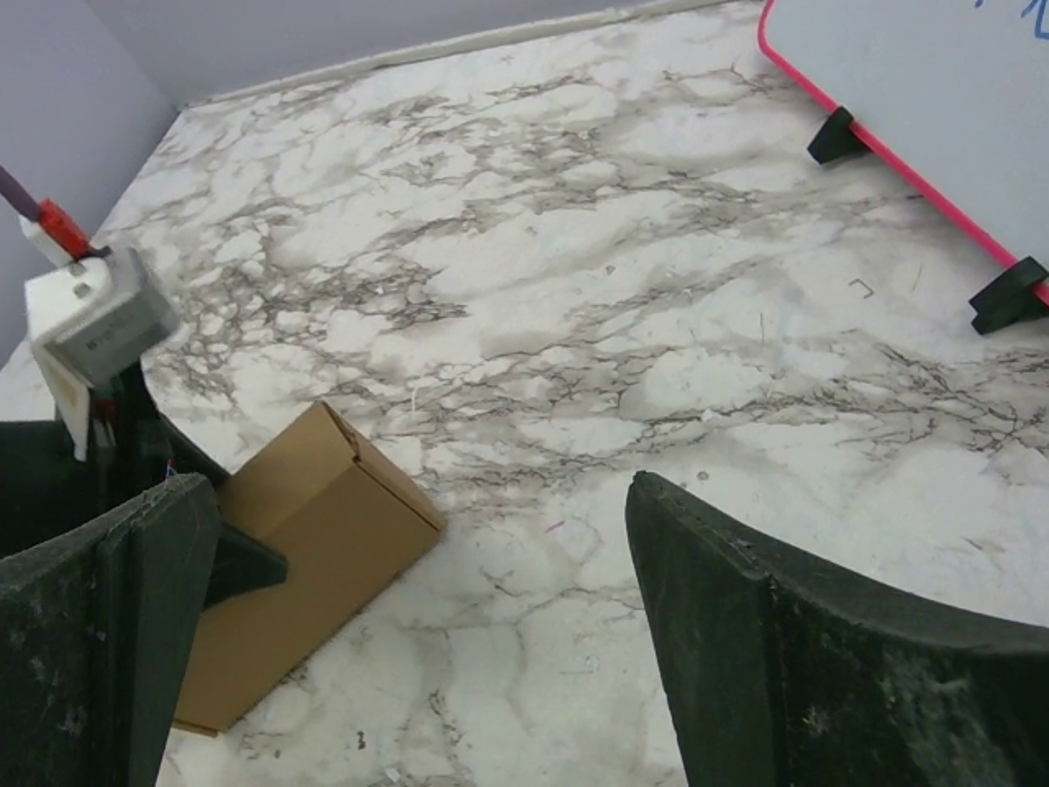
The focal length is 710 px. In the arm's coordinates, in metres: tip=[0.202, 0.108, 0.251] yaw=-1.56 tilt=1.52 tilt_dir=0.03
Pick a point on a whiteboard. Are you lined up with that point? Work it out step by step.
Whiteboard: at (982, 86)
Where the gripper would land, going straight down: (647, 724)
Offset right in the picture ≈ 0.231 m
Offset up in the picture ≈ 0.266 m
Picture right, in the arm's axes = (cos(yaw), sin(yaw)) = (cos(-1.56), sin(-1.56)) = (0.011, -1.000)
Picture up, in the arm's axes = (-sin(yaw), cos(yaw)) = (1.000, 0.011)
Move = offset right · picture right + offset up · picture up = 0.231 · (0.011, -1.000) + 0.266 · (1.000, 0.011) = (0.269, -0.228) m
Target = tip + move = (0.202, 0.108) + (0.269, -0.228) = (0.471, -0.120) m
Length of the move = √(0.269² + (-0.228)²) = 0.353 m
Lined up (within 0.02 m)? 0.353 ≥ 0.02, so no
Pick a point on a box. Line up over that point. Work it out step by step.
Box: at (320, 499)
Where the gripper would land, going straight down: (647, 724)
Offset right in the picture ≈ -0.124 m
Offset up in the picture ≈ 0.095 m
Picture right, in the arm's axes = (cos(yaw), sin(yaw)) = (cos(-1.56), sin(-1.56)) = (0.011, -1.000)
Picture up, in the arm's axes = (-sin(yaw), cos(yaw)) = (1.000, 0.011)
Move = offset right · picture right + offset up · picture up = -0.124 · (0.011, -1.000) + 0.095 · (1.000, 0.011) = (0.094, 0.125) m
Target = tip + move = (0.202, 0.108) + (0.094, 0.125) = (0.296, 0.233) m
Length of the move = √(0.094² + 0.125²) = 0.156 m
Lined up before the move (within 0.02 m)? 0.156 ≥ 0.02, so no
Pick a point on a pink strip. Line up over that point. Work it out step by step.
Pink strip: at (828, 102)
Where the gripper would land, going straight down: (647, 724)
Offset right in the picture ≈ 0.182 m
Offset up in the picture ≈ 0.342 m
Picture right, in the arm's axes = (cos(yaw), sin(yaw)) = (cos(-1.56), sin(-1.56)) = (0.011, -1.000)
Picture up, in the arm's axes = (-sin(yaw), cos(yaw)) = (1.000, 0.011)
Move = offset right · picture right + offset up · picture up = 0.182 · (0.011, -1.000) + 0.342 · (1.000, 0.011) = (0.344, -0.178) m
Target = tip + move = (0.202, 0.108) + (0.344, -0.178) = (0.546, -0.070) m
Length of the move = √(0.344² + (-0.178)²) = 0.387 m
Lined up before the move (within 0.02 m)? 0.387 ≥ 0.02, so no
